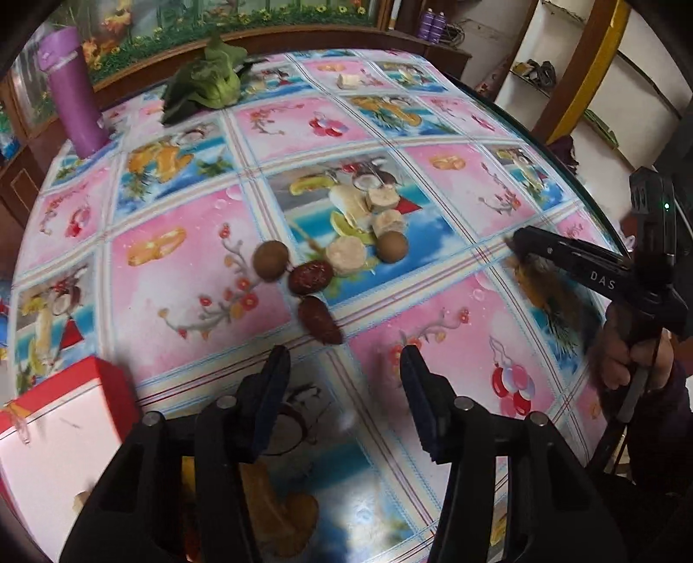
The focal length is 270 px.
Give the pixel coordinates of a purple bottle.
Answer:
(73, 93)

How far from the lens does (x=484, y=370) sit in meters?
0.15

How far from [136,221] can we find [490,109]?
2.007 ft

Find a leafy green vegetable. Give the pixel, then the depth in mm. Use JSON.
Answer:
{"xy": [208, 80], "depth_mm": 210}

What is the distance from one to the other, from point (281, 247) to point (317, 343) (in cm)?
6.0

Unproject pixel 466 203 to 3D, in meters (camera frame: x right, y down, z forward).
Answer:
(0.116, -0.077, 0.224)

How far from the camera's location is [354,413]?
13.2 centimetres

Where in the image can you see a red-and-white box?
[56, 438]

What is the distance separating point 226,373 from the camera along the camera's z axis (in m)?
0.13

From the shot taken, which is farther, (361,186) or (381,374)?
(361,186)

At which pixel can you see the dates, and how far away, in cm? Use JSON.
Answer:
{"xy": [320, 320], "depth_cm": 14.4}

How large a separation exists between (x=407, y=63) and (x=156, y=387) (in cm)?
65.7

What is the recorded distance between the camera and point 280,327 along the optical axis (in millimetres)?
150

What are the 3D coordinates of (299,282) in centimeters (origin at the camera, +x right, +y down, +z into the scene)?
(-2.5, -0.2, 15.0)

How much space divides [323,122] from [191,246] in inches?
7.74

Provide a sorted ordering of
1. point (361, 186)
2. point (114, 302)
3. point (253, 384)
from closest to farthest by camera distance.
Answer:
point (253, 384), point (114, 302), point (361, 186)

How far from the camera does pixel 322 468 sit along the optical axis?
0.377ft

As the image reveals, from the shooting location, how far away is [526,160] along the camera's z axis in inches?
12.17

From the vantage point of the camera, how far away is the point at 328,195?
0.662ft

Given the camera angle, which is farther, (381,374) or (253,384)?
(381,374)

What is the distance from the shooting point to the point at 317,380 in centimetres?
13.8
